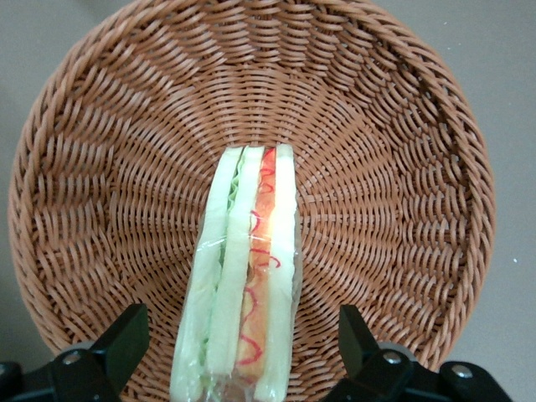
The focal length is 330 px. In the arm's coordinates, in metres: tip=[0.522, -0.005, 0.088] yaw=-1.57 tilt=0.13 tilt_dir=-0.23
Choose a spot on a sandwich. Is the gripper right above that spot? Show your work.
Sandwich: at (247, 285)
Going straight down, the gripper lands at: (246, 309)
Gap right in the image ≈ 0.001 m
Gap up in the image ≈ 0.015 m
Image right, in the arm's axes = (cos(yaw), sin(yaw)) = (cos(-1.57), sin(-1.57)) = (0.001, -1.000)
Image up, in the arm's axes = (-sin(yaw), cos(yaw)) = (1.000, 0.001)
Move = gap right × image right + gap up × image up = 0.001 × (0.001, -1.000) + 0.015 × (1.000, 0.001) = (0.015, -0.001) m
Goal = tip + move = (0.522, -0.005) + (0.015, -0.001) = (0.537, -0.006) m
Length of the move = √(0.015² + (-0.001)²) = 0.015 m
Lined up (within 0.02 m)? 0.015 < 0.02, so yes
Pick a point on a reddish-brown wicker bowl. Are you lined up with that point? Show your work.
Reddish-brown wicker bowl: at (402, 167)
Going straight down, the gripper lands at: (246, 309)
Gap right in the image ≈ 0.112 m
Gap up in the image ≈ 0.076 m
Image right, in the arm's axes = (cos(yaw), sin(yaw)) = (cos(-1.57), sin(-1.57)) = (0.001, -1.000)
Image up, in the arm's axes = (-sin(yaw), cos(yaw)) = (1.000, 0.001)
Move = gap right × image right + gap up × image up = 0.112 × (0.001, -1.000) + 0.076 × (1.000, 0.001) = (0.076, -0.112) m
Goal = tip + move = (0.522, -0.005) + (0.076, -0.112) = (0.598, -0.117) m
Length of the move = √(0.076² + (-0.112)²) = 0.135 m
Lined up (within 0.02 m)? 0.135 ≥ 0.02, so no
